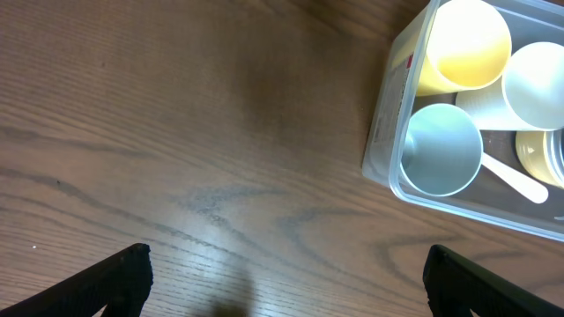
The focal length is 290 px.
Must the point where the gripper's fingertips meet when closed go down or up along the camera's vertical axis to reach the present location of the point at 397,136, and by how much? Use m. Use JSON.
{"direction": "up", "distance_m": 0.052}

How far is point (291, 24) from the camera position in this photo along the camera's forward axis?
307 millimetres

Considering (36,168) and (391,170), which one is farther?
(36,168)

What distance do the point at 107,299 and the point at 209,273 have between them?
0.246 m

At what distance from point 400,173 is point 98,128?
0.292 metres

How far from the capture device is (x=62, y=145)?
0.286 meters

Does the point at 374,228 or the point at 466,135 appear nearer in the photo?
the point at 466,135

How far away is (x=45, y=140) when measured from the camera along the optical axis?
0.933ft

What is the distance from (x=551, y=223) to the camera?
0.341 m

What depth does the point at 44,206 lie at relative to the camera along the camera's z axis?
0.938ft

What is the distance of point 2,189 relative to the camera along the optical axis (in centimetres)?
28.2

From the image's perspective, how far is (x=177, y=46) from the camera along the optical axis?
29.5cm

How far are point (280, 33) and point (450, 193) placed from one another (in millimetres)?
227

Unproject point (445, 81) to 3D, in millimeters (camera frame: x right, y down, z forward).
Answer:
(132, -64, 234)

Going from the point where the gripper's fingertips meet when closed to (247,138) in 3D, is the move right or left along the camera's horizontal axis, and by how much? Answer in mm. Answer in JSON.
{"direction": "left", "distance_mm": 38}

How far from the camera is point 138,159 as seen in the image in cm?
29.4

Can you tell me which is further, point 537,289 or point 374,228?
point 537,289

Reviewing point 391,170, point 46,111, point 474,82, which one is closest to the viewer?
point 391,170

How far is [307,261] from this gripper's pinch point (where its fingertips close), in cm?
23.5

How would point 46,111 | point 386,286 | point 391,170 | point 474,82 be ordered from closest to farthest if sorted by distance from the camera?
point 391,170 → point 474,82 → point 46,111 → point 386,286

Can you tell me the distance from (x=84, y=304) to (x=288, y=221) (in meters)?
0.252

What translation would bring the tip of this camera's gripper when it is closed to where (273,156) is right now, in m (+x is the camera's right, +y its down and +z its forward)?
(-0.010, -0.037, 0.213)

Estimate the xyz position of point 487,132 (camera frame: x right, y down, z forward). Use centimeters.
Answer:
(23.7, -3.1, 33.0)

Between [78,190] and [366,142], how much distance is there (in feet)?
1.004

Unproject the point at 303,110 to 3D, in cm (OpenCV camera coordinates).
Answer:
(2.1, -5.2, 31.0)

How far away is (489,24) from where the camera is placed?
0.239 meters

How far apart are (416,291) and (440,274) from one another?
0.962 feet
